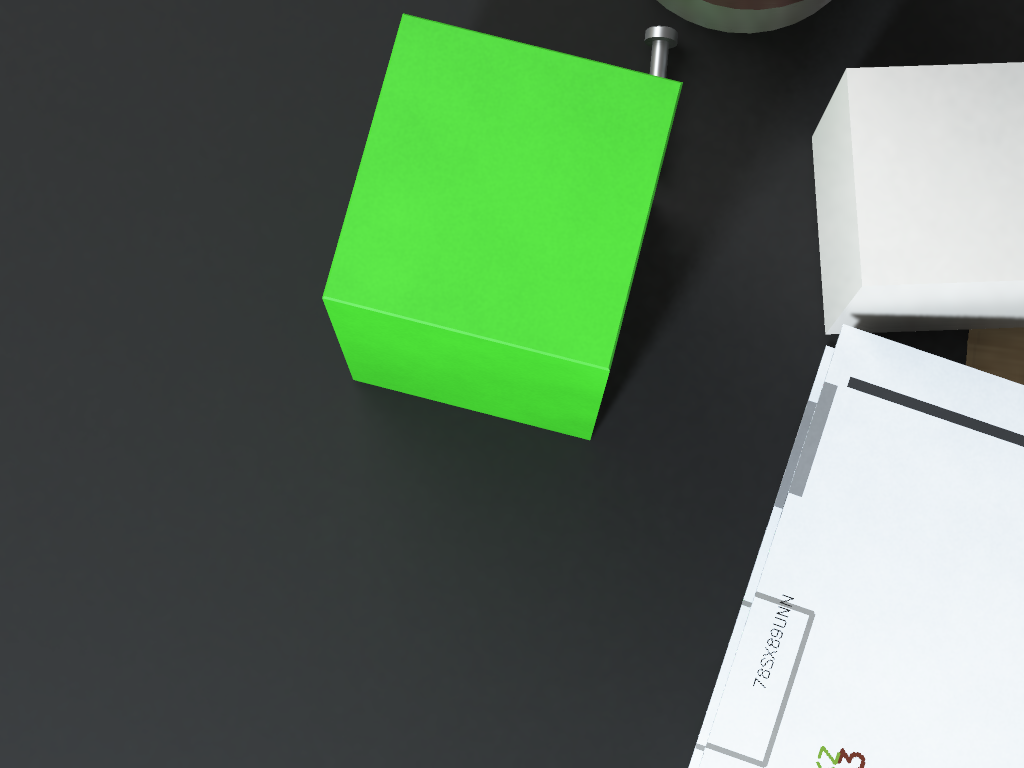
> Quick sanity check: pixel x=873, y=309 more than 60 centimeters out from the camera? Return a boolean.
false
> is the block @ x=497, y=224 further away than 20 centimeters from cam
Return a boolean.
true
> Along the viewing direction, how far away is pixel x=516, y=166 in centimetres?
Pixel x=516, y=166 sits 37.5 centimeters from the camera.
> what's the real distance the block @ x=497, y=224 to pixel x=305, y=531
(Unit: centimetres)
A string stretched from the block @ x=497, y=224 to pixel x=305, y=531 would measure 10.4 centimeters.
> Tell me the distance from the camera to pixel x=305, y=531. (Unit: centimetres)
The image puts pixel x=305, y=531 at a depth of 44.3 centimeters.
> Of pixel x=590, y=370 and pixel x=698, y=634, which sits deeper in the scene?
Between pixel x=590, y=370 and pixel x=698, y=634, the more distant from the lens is pixel x=698, y=634.
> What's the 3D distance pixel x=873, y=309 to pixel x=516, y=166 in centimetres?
Between pixel x=873, y=309 and pixel x=516, y=166, the distance is 9.7 centimeters.
